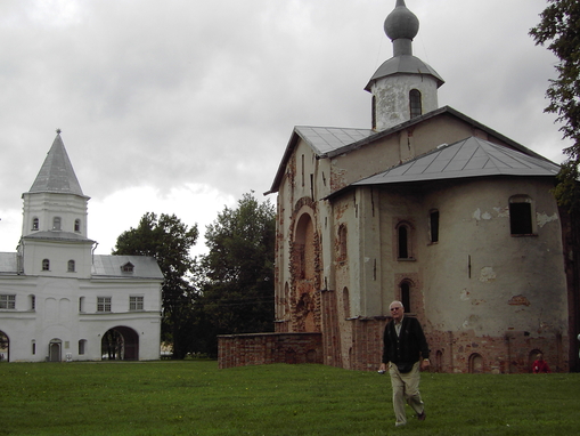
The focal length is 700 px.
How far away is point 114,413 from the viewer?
38.7ft

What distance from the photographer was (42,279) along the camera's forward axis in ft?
174

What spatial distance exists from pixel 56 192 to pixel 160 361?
15400 mm

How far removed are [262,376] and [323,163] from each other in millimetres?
11664

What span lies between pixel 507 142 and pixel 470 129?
168 centimetres

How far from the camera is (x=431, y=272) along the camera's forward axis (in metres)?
24.8

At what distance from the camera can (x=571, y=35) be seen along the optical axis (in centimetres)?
1540

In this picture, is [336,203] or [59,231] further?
[59,231]

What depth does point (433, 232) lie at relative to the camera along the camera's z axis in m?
24.9

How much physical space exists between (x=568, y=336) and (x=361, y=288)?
6.82m

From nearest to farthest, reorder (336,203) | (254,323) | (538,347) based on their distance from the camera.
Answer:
(538,347) < (336,203) < (254,323)

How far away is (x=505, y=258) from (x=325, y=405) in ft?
39.5

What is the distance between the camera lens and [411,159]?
1114 inches

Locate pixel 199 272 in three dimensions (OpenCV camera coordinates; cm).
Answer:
(-753, 453, 5867)

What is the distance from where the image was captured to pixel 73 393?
51.1ft

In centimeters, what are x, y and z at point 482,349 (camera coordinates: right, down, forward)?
(604, 413, 2229)

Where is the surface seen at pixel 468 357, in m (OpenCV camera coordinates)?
(5.70, 4.45, 22.62)

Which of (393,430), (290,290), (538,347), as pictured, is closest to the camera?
(393,430)

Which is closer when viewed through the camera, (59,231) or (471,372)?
(471,372)

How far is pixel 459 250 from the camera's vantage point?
76.4 ft

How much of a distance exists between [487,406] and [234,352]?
1866 cm

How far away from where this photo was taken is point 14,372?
25710mm

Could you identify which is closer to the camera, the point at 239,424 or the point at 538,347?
the point at 239,424
